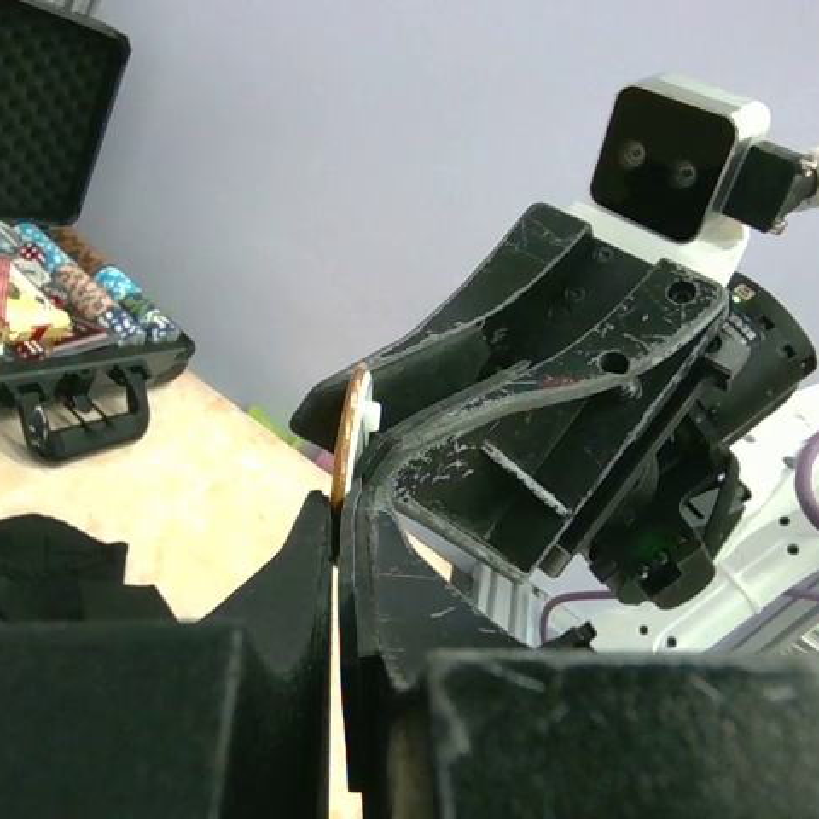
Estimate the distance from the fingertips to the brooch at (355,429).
1.8 cm.
